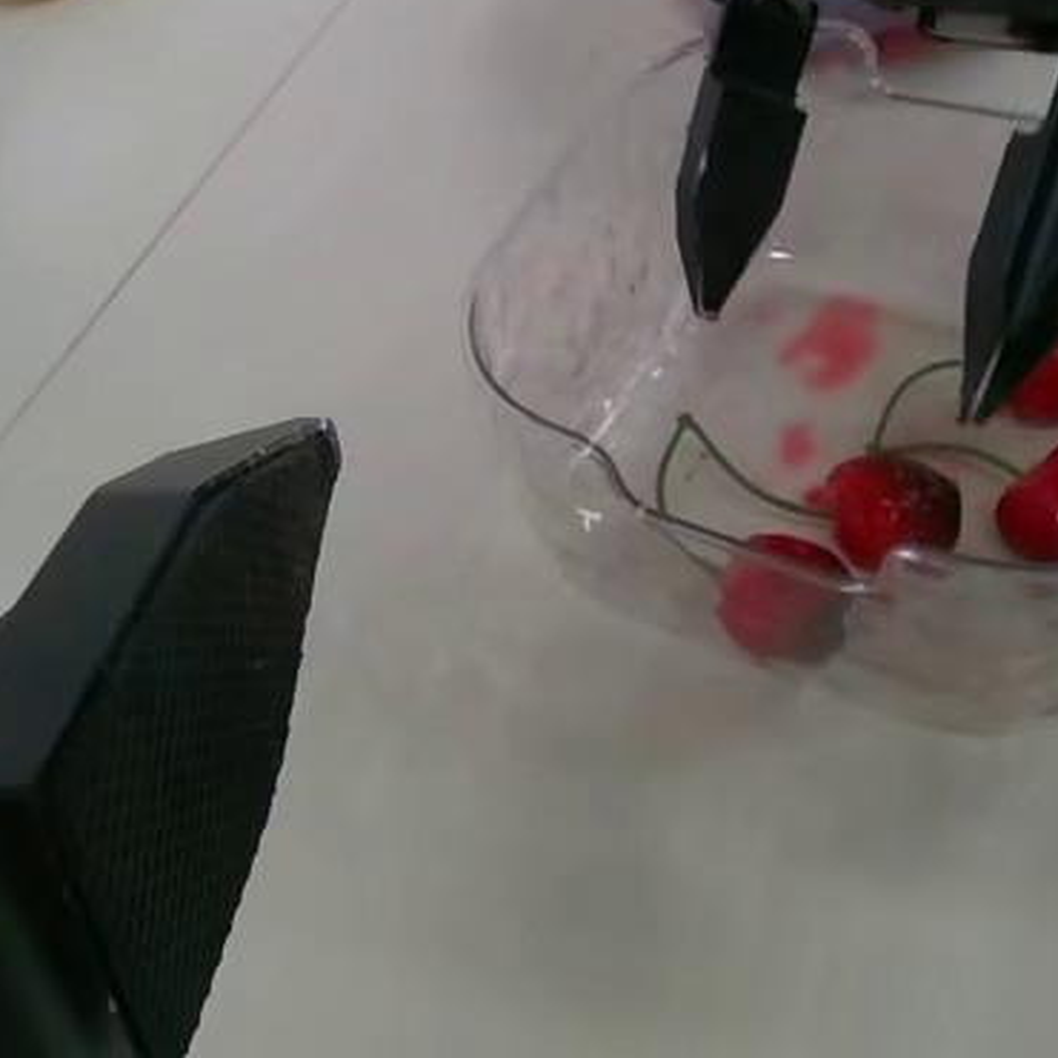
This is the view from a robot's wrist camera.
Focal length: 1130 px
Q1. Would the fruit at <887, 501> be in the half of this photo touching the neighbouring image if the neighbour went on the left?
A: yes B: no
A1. B

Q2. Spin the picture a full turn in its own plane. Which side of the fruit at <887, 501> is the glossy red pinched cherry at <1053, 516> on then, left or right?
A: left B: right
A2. B

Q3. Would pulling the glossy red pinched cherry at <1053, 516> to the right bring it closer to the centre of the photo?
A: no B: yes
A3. A

